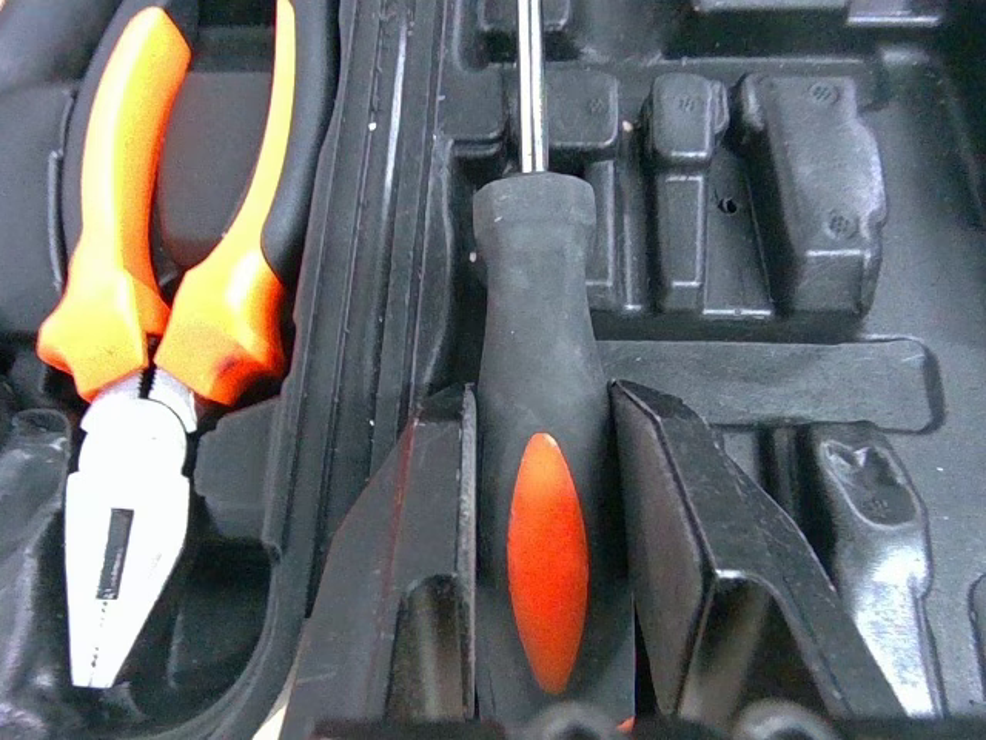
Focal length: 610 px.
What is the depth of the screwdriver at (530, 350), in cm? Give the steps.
True span ≈ 1.6 cm
Opposite edges: (483, 351), (597, 349)
Span in pixels = sqrt((597 - 483)^2 + (351 - 349)^2) = 114 px
Depth = focal length * true span / span in pixels = 610 * 1.6 / 114 = 8.6 cm
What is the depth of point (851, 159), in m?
0.11
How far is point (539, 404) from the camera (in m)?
0.08
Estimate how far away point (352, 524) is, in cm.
6.5
